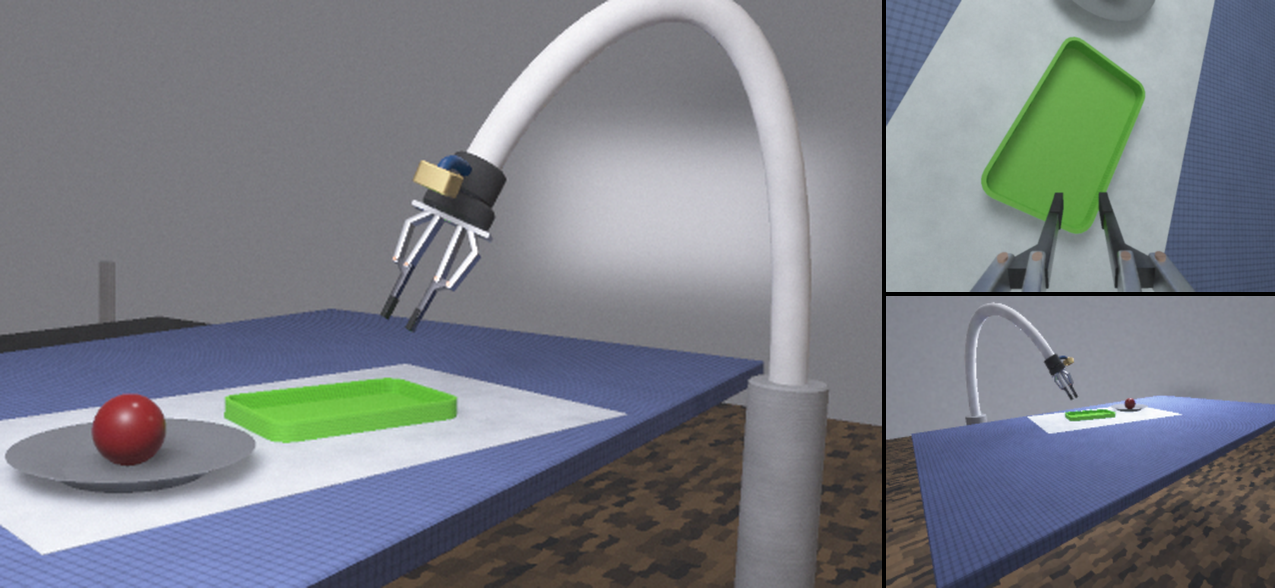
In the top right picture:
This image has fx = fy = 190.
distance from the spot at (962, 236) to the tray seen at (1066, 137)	15.1 cm
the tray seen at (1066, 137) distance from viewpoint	23.7 cm
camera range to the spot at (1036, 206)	21.5 cm
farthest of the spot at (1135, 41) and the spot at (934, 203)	the spot at (1135, 41)
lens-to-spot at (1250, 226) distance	33.4 cm
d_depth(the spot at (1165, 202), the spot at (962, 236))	8.8 cm
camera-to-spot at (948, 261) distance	18.5 cm
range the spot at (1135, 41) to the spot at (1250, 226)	37.1 cm
